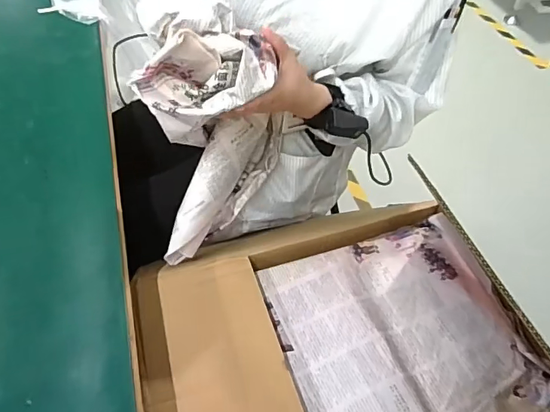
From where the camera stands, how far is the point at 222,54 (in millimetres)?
512

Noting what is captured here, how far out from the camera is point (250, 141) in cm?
68.5

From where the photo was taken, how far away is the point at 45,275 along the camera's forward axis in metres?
0.52

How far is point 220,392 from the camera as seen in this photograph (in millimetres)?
550

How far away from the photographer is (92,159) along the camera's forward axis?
2.048 ft

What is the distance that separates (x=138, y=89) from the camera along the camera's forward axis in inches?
20.57

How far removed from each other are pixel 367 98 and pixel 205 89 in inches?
10.55

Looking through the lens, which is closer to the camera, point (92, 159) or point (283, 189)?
point (92, 159)

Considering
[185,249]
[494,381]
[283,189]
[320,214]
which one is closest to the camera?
[494,381]

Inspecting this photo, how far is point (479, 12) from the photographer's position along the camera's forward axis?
7.483ft

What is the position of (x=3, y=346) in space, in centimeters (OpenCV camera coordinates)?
(-27.4, 14.2, 46.3)

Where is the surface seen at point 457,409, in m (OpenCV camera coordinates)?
(0.223, 0.251, 0.574)

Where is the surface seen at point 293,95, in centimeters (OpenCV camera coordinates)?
(2.4, -14.4, 60.3)

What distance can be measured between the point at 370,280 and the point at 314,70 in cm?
31.8

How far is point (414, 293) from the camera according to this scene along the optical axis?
674 mm

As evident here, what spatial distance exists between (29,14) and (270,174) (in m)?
0.57

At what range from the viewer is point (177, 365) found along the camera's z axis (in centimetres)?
57.1

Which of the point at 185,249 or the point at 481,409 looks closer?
the point at 481,409

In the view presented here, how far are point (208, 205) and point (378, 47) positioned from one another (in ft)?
1.09

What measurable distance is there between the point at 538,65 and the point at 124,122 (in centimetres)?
187.3

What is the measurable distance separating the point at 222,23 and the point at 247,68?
3.47 inches

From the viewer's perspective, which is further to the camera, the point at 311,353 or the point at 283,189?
the point at 283,189

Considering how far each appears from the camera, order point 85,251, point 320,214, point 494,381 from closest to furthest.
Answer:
point 85,251, point 494,381, point 320,214
